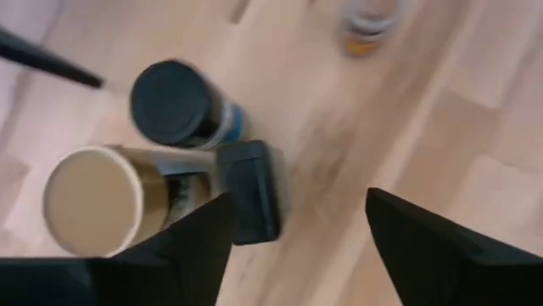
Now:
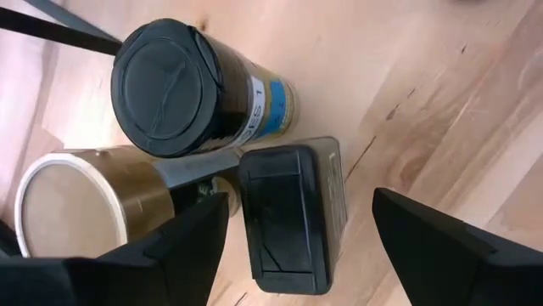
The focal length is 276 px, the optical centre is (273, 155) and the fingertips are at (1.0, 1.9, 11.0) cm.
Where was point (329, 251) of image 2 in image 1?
[278, 211]
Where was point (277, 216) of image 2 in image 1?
[242, 188]
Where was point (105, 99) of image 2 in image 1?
[80, 122]
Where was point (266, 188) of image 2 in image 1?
[234, 170]
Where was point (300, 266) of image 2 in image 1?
[259, 221]
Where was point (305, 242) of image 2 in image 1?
[260, 204]
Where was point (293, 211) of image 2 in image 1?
[252, 184]
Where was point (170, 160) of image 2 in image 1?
[166, 152]
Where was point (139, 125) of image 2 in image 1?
[149, 124]
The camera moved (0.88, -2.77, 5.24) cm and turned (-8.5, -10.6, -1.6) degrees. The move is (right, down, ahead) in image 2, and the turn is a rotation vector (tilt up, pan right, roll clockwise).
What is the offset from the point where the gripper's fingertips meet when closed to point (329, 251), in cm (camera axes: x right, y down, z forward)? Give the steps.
Same point in image 1: (278, 211)
Lens distortion: small
With the camera's turn undone = (278, 211) rotated by (8.5, 10.6, 1.6) degrees = (328, 171)
Disparity in y = 171 − 251 = -80 px
Pixels from centre = 171 − 155 = 16 px
Depth = (focal length × move down − pixels from centre × move ahead) / disparity = (276 × (-2.77) − 16 × 5.24) / (-80) = (-764.52 − 83.84) / (-80) = -848.36 / (-80) = 10.6 cm
Right of the camera = (x − centre x) × depth / focal length = (329 − 273) × 10.6 / 276 = 2.2 cm
Down from the camera = (y − centre y) × depth / focal length = (251 − 155) × 10.6 / 276 = 3.7 cm
From the fingertips = (right, down, depth) − fingertips = (2.2, 3.7, 10.6) − (1.0, 1.9, 11.0) = (1.2, 1.8, -0.4) cm
Between the fingers? maybe
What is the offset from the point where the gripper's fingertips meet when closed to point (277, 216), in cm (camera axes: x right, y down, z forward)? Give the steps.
Same point in image 1: (242, 188)
Lens distortion: small
With the camera's turn undone = (242, 188) rotated by (8.5, 10.6, 1.6) degrees = (293, 147)
Disparity in y = 147 − 216 = -69 px
Pixels from centre = 147 − 155 = -8 px
Depth = (focal length × move down − pixels from centre × move ahead) / disparity = (276 × (-2.77) − (-8) × 5.24) / (-69) = (-764.52 − (-41.92)) / (-69) = -722.6 / (-69) = 10.5 cm
Right of the camera = (x − centre x) × depth / focal length = (277 − 273) × 10.5 / 276 = 0.2 cm
Down from the camera = (y − centre y) × depth / focal length = (216 − 155) × 10.5 / 276 = 2.3 cm
From the fingertips = (right, down, depth) − fingertips = (0.2, 2.3, 10.5) − (1.0, 1.9, 11.0) = (-0.8, 0.4, -0.5) cm
Between the fingers? yes
